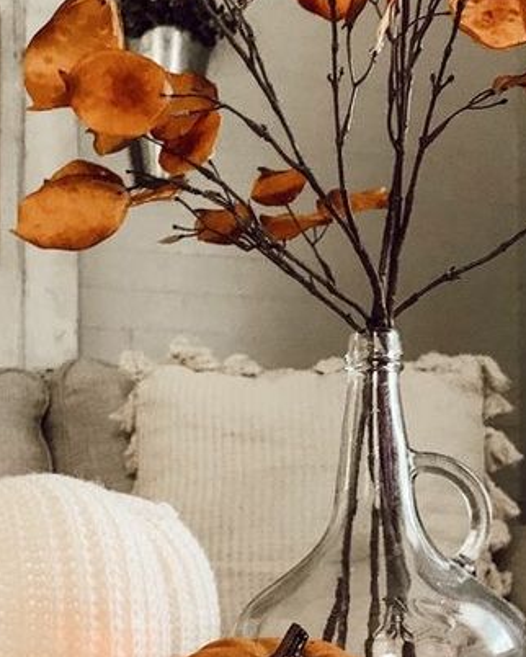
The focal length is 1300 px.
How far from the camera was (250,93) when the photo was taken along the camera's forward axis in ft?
9.71

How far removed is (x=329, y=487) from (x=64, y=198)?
1411 mm

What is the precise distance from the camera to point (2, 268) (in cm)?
261

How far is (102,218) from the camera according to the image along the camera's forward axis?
2.08ft

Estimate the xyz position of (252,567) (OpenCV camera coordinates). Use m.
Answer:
(-0.02, 0.36, 1.96)

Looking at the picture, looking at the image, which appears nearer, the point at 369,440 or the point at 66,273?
the point at 369,440

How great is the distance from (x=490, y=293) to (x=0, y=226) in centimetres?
116

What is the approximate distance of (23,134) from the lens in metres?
2.69

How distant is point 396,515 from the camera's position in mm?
697

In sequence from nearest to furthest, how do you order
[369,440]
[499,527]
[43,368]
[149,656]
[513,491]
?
1. [149,656]
2. [369,440]
3. [499,527]
4. [43,368]
5. [513,491]

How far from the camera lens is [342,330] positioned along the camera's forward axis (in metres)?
2.93

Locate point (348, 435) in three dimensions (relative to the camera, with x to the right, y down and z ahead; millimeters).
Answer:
(46, 58, 707)

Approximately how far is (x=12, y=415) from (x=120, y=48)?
1635 millimetres

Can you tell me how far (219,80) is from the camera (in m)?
2.96

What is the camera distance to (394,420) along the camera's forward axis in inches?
27.7

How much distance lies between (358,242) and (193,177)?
224cm

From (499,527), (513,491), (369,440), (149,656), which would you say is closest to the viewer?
(149,656)

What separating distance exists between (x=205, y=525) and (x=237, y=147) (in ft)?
3.67

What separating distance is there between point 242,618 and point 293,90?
7.79ft

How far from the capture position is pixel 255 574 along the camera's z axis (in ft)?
6.42

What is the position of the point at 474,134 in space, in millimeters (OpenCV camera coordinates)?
(497, -453, 3175)

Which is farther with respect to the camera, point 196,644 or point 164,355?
point 164,355

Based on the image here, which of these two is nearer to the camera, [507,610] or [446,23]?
[507,610]
